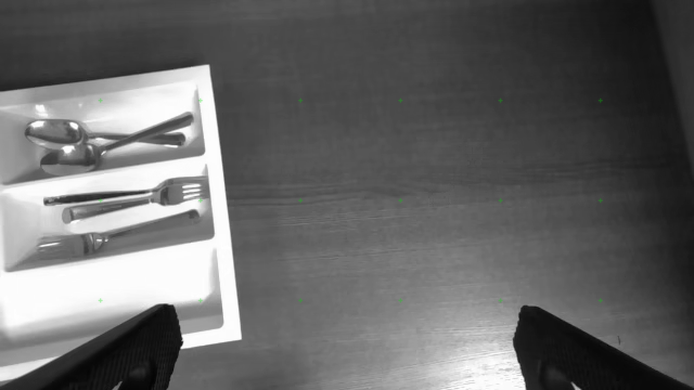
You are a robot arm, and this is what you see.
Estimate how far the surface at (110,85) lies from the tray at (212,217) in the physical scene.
20.9 centimetres

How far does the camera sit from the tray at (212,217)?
41.7 centimetres

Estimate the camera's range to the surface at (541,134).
50.0 centimetres

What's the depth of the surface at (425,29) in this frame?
51.7 centimetres

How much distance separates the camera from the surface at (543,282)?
46.9 centimetres

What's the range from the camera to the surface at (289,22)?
51.0 centimetres

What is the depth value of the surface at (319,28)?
51.0 centimetres

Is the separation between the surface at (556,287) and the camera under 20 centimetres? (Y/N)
N

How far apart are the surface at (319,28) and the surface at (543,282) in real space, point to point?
47.2 centimetres

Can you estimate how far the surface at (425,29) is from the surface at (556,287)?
40.7 centimetres

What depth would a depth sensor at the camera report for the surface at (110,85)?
42.9 centimetres

